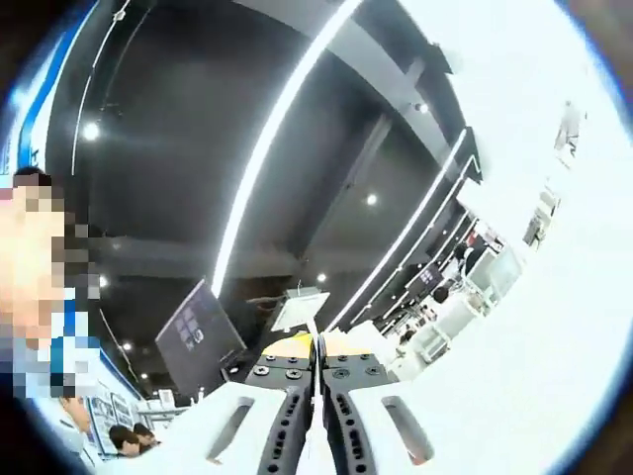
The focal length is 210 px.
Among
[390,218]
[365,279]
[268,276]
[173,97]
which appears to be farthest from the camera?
[365,279]

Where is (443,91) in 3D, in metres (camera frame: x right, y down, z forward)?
(2.155, -2.534, 2.368)

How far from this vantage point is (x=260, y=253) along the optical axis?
9.388 ft

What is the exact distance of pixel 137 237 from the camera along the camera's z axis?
1837 mm

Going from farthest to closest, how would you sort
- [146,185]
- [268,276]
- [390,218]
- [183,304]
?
1. [390,218]
2. [268,276]
3. [146,185]
4. [183,304]

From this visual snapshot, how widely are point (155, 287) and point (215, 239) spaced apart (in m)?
1.162

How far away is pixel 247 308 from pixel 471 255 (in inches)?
132.96

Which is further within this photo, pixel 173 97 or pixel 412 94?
pixel 412 94

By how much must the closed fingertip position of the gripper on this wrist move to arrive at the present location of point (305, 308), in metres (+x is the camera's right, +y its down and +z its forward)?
(-0.220, 1.143, 3.418)

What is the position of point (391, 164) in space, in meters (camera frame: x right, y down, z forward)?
(1.180, -1.203, 3.020)

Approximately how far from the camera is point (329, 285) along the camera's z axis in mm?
4095

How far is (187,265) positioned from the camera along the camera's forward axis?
2415 mm

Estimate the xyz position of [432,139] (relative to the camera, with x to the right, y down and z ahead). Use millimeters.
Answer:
(1988, -1741, 2875)

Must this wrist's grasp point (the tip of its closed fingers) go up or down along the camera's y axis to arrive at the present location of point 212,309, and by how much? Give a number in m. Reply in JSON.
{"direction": "down", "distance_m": 0.226}

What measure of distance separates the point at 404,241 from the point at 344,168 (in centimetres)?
282.5

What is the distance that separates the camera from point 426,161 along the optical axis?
133.13 inches

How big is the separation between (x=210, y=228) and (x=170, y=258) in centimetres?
70.6

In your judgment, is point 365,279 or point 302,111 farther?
point 365,279

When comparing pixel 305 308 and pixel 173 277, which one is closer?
pixel 173 277

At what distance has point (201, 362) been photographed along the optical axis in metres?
0.693

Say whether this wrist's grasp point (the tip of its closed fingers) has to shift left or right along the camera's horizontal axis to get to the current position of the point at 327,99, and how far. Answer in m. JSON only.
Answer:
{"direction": "right", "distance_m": 0.113}

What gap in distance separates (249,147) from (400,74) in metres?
2.087

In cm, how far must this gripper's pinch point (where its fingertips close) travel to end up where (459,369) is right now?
67.4

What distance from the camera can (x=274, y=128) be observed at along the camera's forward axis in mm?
1485

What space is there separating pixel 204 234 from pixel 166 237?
20.14 inches

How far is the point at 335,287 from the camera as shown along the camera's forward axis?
4252mm

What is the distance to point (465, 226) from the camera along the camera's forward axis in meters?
5.531
